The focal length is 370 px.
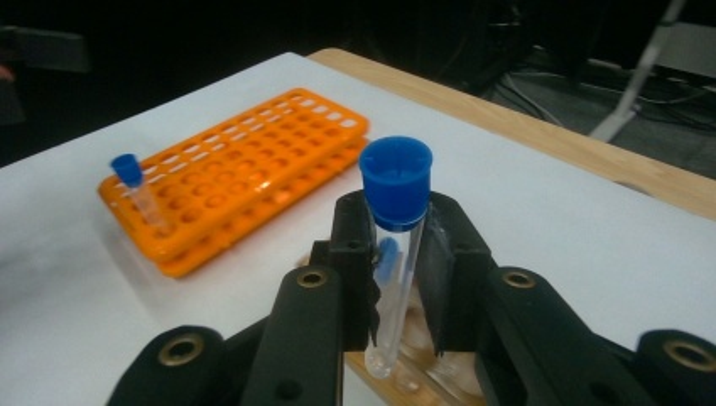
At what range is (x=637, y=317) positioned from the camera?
0.265 meters

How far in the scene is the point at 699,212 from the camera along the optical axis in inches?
14.16

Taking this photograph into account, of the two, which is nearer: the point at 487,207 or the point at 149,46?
the point at 487,207

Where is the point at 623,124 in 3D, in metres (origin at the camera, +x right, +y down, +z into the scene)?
(1.088, -0.318, 1.486)

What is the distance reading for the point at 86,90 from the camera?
931mm

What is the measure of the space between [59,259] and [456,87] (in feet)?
5.246

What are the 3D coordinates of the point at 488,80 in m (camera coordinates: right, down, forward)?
(0.626, -0.580, 1.743)

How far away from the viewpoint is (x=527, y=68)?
1.927 m

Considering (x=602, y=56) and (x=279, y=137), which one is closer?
(x=279, y=137)

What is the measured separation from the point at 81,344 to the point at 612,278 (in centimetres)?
41.2

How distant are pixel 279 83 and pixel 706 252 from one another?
0.535 meters

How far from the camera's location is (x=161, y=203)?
1.012 feet

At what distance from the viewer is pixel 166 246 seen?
276 millimetres

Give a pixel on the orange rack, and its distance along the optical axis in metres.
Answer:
(245,173), 0.332 metres

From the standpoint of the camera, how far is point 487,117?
0.503m

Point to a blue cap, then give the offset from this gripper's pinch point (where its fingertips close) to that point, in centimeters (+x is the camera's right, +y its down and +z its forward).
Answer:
(394,181), offset (-0.2, -1.0, -4.6)

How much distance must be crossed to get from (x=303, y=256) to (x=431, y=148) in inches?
7.95

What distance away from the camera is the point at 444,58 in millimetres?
1539

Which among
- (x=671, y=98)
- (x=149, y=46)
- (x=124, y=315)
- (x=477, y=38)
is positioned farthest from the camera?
(x=671, y=98)
